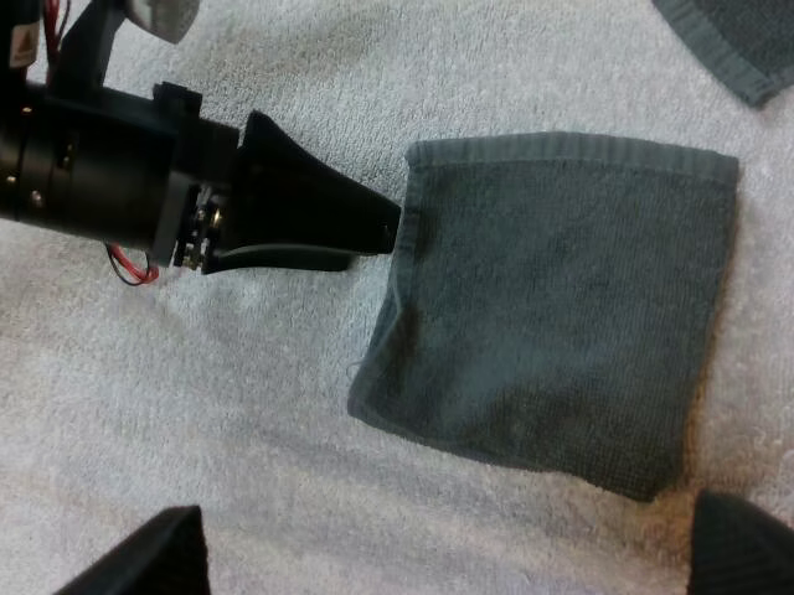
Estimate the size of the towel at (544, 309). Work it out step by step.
True size ~ 14.9 cm
Endpoints: (507, 464), (587, 135)
Size in pixels = sqrt((587 - 507)**2 + (464 - 135)**2) = 339 px
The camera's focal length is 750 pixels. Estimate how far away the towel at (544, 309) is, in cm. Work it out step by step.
Distance from the camera = focal length * true size / size in pixels = 750 * 14.9 / 339 = 33.0 cm
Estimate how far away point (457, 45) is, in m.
0.394
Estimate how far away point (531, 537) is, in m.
0.331
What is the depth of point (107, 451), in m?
0.419
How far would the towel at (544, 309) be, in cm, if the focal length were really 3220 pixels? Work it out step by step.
Distance from the camera = focal length * true size / size in pixels = 3220 * 14.9 / 339 = 141.5 cm
